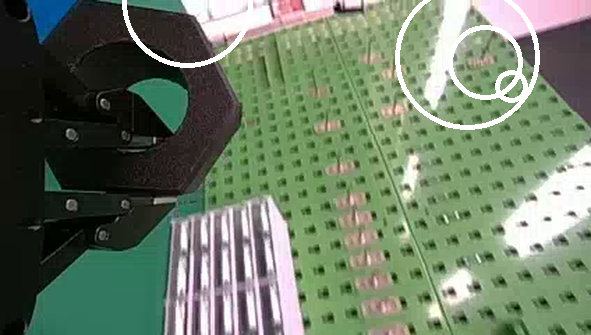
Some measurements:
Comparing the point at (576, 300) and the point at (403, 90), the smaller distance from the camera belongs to the point at (576, 300).
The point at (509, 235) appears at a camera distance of 629 mm.
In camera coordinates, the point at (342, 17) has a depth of 1164 mm.
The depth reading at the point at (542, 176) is 689 mm.
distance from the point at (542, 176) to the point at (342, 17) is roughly 867 mm
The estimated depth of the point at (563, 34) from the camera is 2043 mm.
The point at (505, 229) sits 636 mm from the camera.
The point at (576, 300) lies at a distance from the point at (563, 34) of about 2310 mm.
